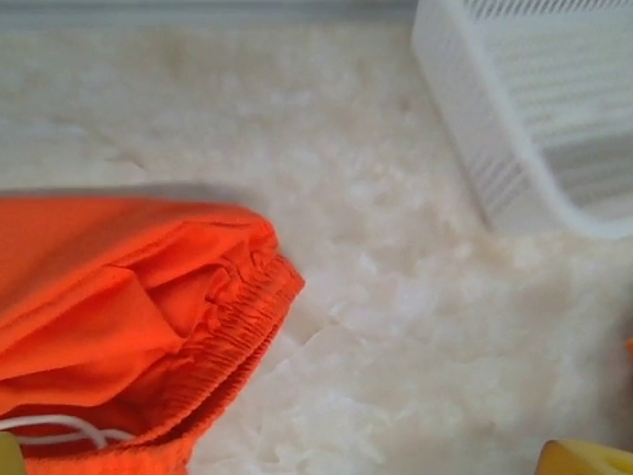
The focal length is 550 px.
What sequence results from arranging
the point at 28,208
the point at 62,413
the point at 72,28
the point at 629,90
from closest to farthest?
1. the point at 62,413
2. the point at 28,208
3. the point at 72,28
4. the point at 629,90

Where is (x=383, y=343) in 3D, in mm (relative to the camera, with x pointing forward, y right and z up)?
(381, 46, -73)

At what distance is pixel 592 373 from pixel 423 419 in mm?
145

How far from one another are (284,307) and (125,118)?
0.586 ft

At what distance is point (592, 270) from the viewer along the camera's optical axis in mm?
456

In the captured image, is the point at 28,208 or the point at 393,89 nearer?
the point at 28,208

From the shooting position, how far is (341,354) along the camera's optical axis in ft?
1.211

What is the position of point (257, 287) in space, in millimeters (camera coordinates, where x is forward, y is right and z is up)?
(340, -37, -31)

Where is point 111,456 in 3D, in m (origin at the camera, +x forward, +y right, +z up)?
(0.259, -0.100, -0.107)

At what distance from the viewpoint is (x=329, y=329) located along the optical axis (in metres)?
0.374

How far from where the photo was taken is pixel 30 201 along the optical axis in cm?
33.5

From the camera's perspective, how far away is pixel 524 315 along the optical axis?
16.61 inches

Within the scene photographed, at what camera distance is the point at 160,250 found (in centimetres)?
31.4

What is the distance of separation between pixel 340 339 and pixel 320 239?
72mm

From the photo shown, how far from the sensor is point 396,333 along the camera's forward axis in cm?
38.6

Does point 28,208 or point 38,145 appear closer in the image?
point 28,208

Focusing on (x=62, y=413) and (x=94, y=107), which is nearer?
(x=62, y=413)

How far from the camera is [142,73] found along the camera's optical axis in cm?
40.7

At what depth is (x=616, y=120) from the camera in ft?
1.711

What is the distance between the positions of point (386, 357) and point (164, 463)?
16.8 centimetres

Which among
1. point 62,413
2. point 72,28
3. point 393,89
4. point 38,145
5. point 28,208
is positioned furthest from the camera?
point 393,89

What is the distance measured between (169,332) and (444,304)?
0.675 ft

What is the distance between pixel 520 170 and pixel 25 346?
0.307 meters
